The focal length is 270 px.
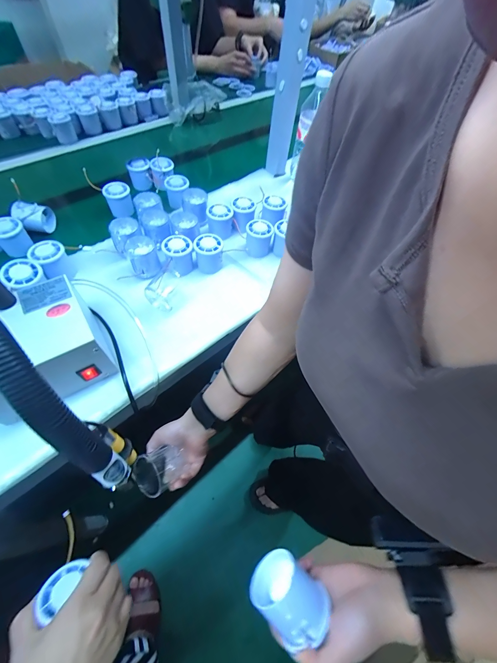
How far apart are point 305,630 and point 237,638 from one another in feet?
2.817

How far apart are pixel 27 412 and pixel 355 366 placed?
0.251m

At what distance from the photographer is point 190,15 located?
87.0 centimetres

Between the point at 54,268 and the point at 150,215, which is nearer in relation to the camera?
the point at 54,268

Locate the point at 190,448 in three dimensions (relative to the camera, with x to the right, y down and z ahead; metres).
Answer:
(-0.089, 0.178, 0.415)

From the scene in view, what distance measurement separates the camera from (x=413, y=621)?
225 millimetres

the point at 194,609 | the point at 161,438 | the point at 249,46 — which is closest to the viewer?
the point at 161,438

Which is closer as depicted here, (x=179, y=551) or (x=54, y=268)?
(x=54, y=268)

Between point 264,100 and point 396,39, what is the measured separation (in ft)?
4.085

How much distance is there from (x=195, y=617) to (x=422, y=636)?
92.5 centimetres

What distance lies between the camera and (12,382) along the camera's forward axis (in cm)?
21.5

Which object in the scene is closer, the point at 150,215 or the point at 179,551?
the point at 150,215

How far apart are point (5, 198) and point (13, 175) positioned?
0.108 meters

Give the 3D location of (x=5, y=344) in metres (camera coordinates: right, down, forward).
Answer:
(-0.192, 0.011, 0.215)

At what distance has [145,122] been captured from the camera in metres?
0.899

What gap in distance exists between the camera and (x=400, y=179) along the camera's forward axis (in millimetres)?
147

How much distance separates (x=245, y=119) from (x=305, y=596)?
132.6 centimetres

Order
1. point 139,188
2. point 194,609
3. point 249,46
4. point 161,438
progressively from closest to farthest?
point 161,438
point 139,188
point 194,609
point 249,46

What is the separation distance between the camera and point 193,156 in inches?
34.04

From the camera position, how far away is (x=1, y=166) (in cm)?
69.7

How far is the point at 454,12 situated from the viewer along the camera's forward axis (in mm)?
122

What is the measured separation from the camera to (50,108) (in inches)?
30.75

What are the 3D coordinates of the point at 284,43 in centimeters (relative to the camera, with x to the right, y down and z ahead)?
(7.3, -58.9, 55.8)
